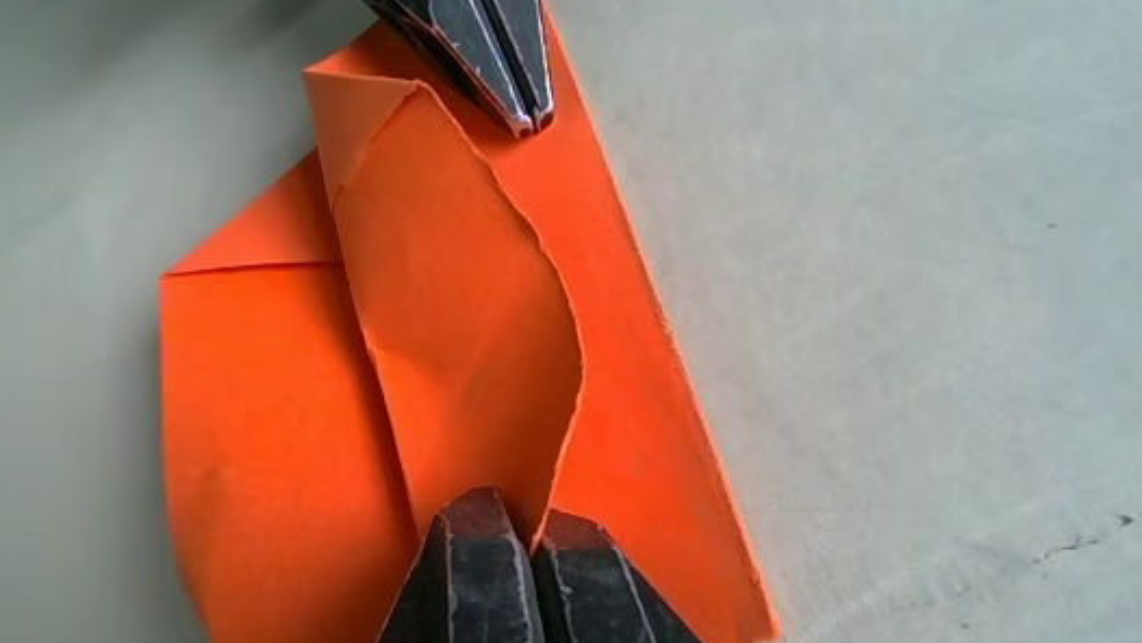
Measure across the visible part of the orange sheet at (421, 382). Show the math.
Physical size ≈ 7.3 cm
Edge pixels: (168, 465), (659, 305)
Size in the image = sqrt((659 - 168)^2 + (465 - 305)^2) = 516 px
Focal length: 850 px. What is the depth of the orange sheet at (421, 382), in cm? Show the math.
Distance = focal length * physical size / size in the image = 850 * 7.3 / 516 = 12.0 cm
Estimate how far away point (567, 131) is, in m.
0.13
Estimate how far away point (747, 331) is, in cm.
10.7
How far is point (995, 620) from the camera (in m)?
0.09
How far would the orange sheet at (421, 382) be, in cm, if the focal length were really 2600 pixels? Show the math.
Distance = focal length * physical size / size in the image = 2600 * 7.3 / 516 = 36.8 cm
